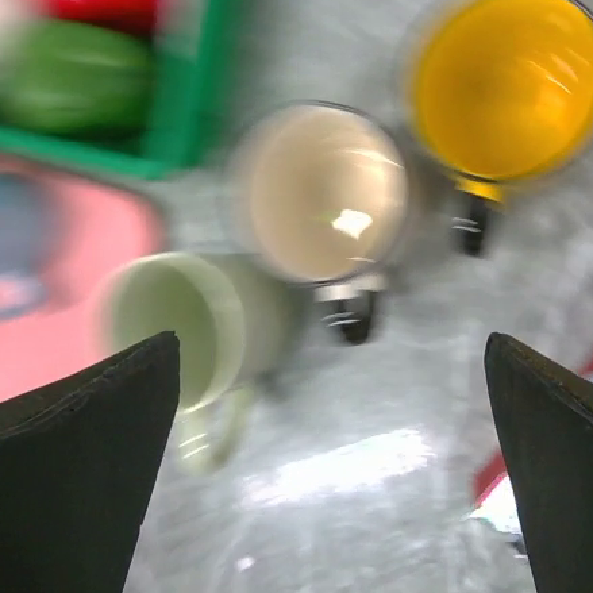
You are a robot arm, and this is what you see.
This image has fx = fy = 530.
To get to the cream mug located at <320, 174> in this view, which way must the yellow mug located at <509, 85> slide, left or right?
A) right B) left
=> B) left
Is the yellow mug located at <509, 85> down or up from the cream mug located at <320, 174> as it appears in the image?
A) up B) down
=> A) up
